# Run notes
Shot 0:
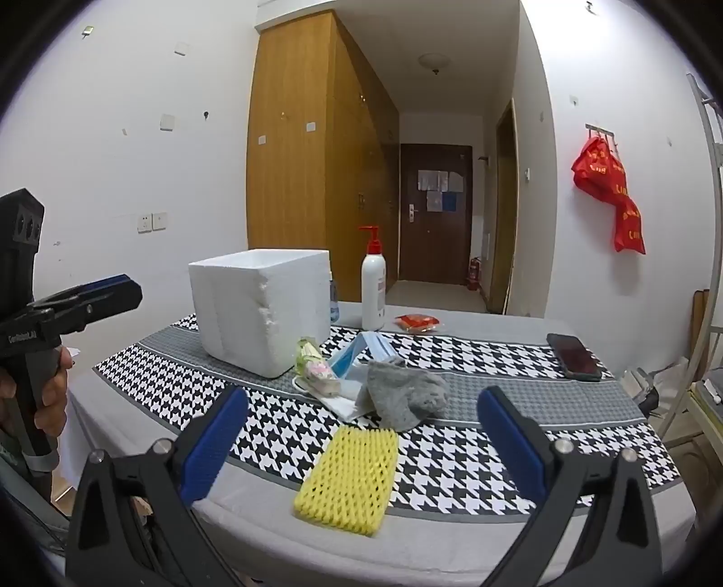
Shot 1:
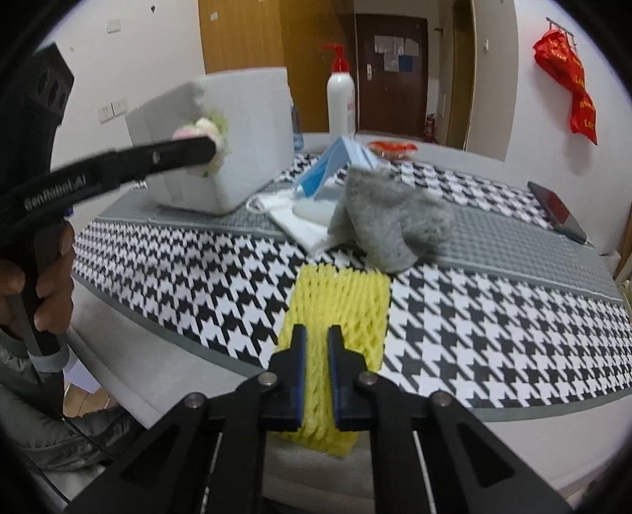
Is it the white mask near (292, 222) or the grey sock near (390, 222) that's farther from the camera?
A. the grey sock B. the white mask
B
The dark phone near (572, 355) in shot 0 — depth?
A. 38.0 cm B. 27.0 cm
A
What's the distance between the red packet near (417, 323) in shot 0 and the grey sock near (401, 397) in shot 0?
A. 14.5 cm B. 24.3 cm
B
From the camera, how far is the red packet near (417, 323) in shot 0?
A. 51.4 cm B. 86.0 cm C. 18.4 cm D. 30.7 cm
A
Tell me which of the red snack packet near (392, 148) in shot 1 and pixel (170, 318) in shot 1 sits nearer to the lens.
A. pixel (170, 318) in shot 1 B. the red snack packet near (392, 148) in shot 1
A
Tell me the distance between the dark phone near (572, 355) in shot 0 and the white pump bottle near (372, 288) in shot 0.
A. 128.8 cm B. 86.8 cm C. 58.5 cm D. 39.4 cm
D
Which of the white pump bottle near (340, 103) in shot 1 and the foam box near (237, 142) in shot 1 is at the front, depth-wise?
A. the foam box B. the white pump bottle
A
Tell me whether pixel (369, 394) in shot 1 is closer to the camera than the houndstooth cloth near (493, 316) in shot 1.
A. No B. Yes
B
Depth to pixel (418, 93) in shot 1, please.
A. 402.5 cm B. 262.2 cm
B
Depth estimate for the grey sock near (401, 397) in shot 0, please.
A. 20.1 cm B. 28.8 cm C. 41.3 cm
B
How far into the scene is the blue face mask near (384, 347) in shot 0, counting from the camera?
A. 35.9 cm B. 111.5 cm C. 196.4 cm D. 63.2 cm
A
